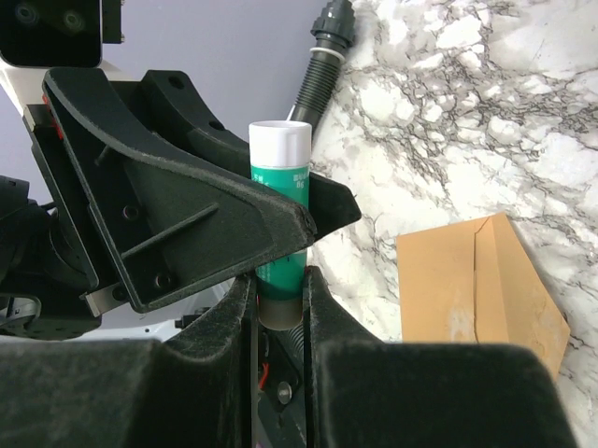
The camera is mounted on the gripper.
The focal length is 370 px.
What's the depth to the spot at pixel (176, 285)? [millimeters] 149
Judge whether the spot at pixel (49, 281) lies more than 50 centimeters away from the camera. No.
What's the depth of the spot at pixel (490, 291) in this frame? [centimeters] 34.5
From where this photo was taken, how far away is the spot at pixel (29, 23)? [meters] 0.152
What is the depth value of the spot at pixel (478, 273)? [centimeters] 35.6
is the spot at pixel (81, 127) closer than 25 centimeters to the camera Yes.
